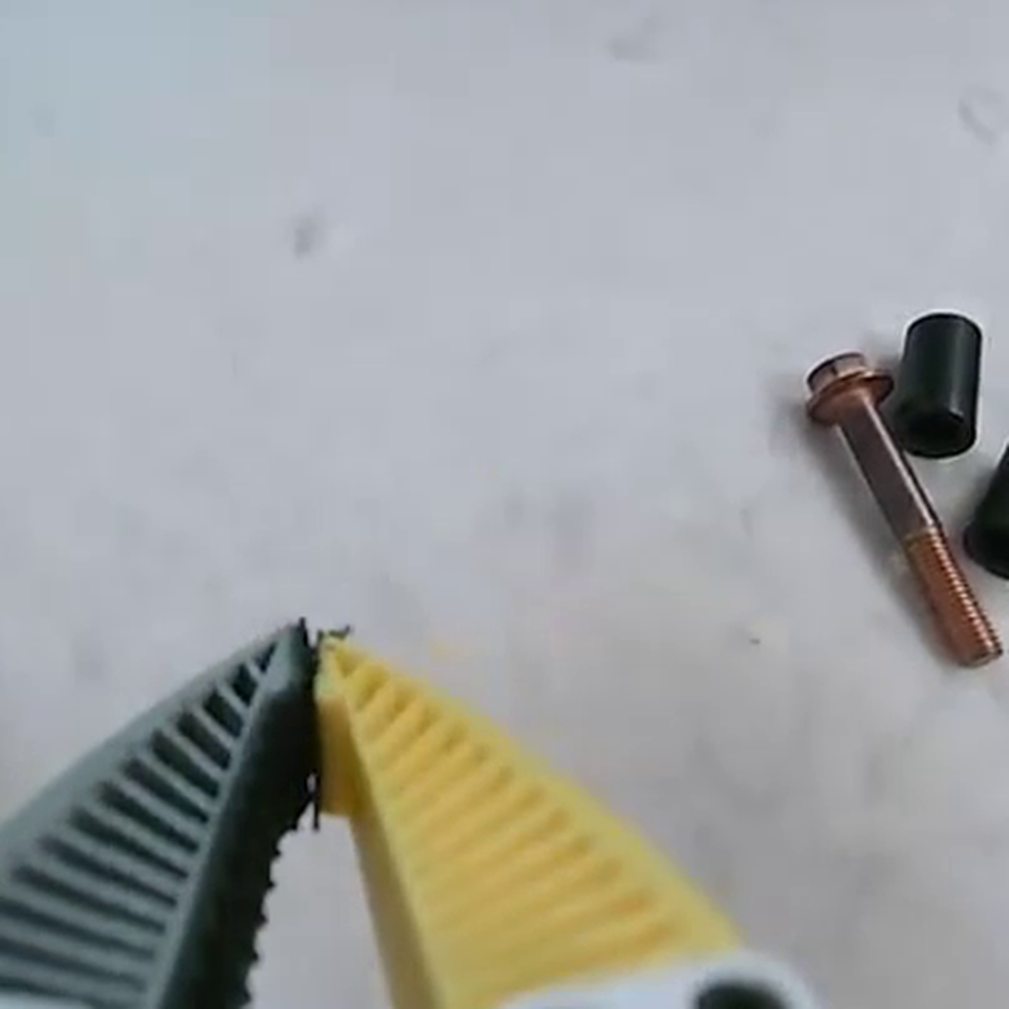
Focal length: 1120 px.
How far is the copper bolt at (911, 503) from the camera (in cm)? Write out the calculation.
Real span ≈ 7.2 cm
Endpoints: (828, 360), (999, 653)
Span in pixels = sqrt((999 - 828)^2 + (653 - 360)^2) = 339 px
Depth = focal length * real span / span in pixels = 1120 * 7.2 / 339 = 23.8 cm
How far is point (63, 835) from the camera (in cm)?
9.3
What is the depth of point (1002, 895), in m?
0.201
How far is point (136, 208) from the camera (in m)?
0.304
